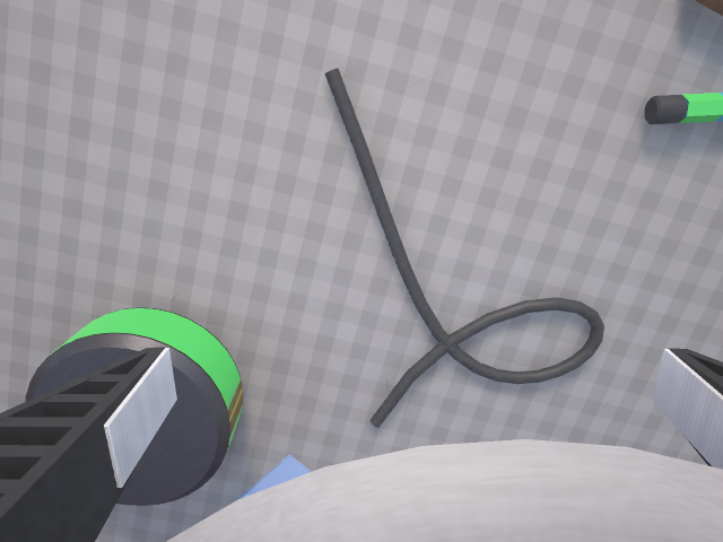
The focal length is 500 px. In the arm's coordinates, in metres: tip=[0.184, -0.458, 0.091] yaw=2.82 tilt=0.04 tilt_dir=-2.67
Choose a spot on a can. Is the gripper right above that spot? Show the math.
Can: pixel (196, 408)
Going straight down, the gripper lands at: (383, 241)
Offset right in the image ~ -0.078 m
Offset up in the image ~ -0.061 m
Image right, in the arm's axes = (cos(yaw), sin(yaw)) = (cos(2.82), sin(2.82)) = (-0.949, 0.316)
Image up, in the arm's axes = (-sin(yaw), cos(yaw)) = (-0.316, -0.949)
Move = offset right * image right + offset up * image up = -0.078 * (-0.949, 0.316) + (-0.061) * (-0.316, -0.949) = (0.093, 0.033) m
New position = tip + move = (0.184, -0.458) + (0.093, 0.033) = (0.277, -0.425) m
Distance to move = sqrt(0.093**2 + 0.033**2) = 0.099 m
Lined up (within 0.02 m)? 0.099 >= 0.02, so no
